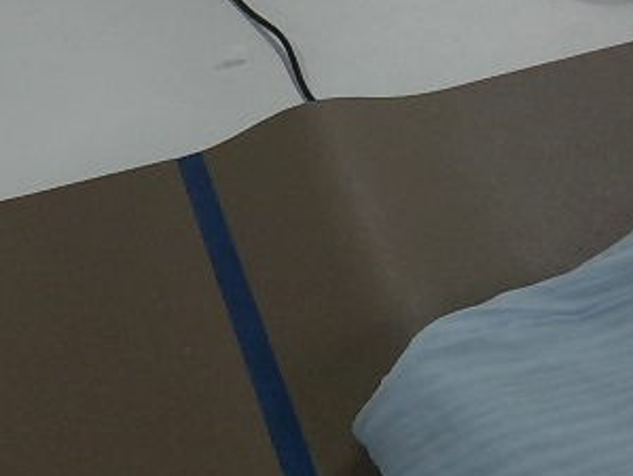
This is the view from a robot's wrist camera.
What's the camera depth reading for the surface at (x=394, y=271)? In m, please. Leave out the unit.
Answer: 0.348
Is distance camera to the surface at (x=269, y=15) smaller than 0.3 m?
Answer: no
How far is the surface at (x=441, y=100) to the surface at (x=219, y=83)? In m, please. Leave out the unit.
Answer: 0.189
